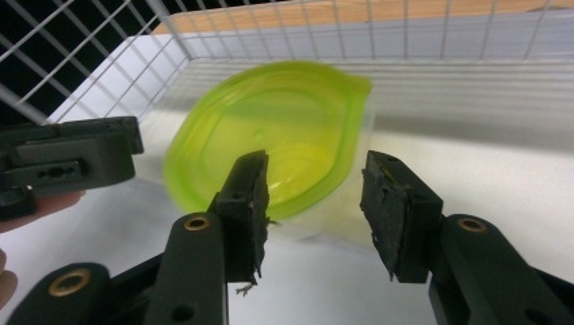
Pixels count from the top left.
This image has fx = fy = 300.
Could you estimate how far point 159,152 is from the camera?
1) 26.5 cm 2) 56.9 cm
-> 1)
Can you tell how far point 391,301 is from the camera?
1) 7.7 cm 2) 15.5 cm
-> 2)
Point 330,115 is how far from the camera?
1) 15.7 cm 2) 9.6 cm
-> 1)
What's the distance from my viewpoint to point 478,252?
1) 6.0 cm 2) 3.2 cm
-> 1)
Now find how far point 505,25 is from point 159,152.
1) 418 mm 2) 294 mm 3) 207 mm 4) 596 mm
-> 2)
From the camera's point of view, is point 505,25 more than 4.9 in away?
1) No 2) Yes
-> 2)
